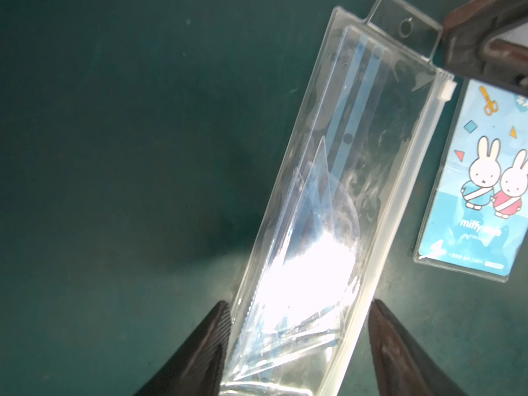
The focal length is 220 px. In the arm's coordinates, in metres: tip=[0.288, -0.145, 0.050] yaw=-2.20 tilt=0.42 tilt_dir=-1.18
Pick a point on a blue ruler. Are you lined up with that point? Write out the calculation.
Blue ruler: at (357, 102)
Where the gripper would land: (281, 270)
Offset right in the picture ≈ 0.048 m
Offset up in the picture ≈ 0.096 m
Picture right, in the arm's axes = (cos(yaw), sin(yaw)) = (cos(-2.20), sin(-2.20)) = (-0.589, -0.808)
Picture up, in the arm's axes = (-sin(yaw), cos(yaw)) = (0.808, -0.589)
Move = offset right · picture right + offset up · picture up = 0.048 · (-0.589, -0.808) + 0.096 · (0.808, -0.589) = (0.049, -0.095) m
New position = tip + move = (0.288, -0.145) + (0.049, -0.095) = (0.337, -0.240) m
Distance to move = √(0.049² + (-0.095)²) = 0.107 m
Lined up (within 0.02 m)? 0.107 ≥ 0.02, so no
